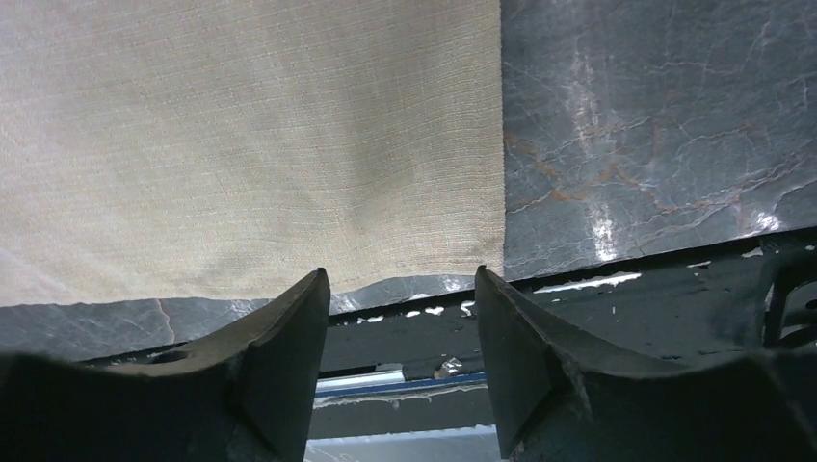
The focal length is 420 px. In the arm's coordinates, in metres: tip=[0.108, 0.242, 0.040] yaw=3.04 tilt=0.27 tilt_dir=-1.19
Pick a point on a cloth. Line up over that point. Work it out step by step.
Cloth: at (250, 141)
Where the gripper would land: (413, 220)
Gap right in the image ≈ -0.064 m
Gap up in the image ≈ 0.034 m
Image right, in the arm's axes = (cos(yaw), sin(yaw)) = (cos(3.04), sin(3.04)) = (-0.995, 0.101)
Image up, in the arm's axes = (-sin(yaw), cos(yaw)) = (-0.101, -0.995)
Move = gap right × image right + gap up × image up = -0.064 × (-0.995, 0.101) + 0.034 × (-0.101, -0.995) = (0.060, -0.040) m
Goal = tip + move = (0.108, 0.242) + (0.060, -0.040) = (0.168, 0.202) m
Distance to move = √(0.060² + (-0.040)²) = 0.072 m
Lined up already (within 0.02 m)? 0.072 ≥ 0.02, so no
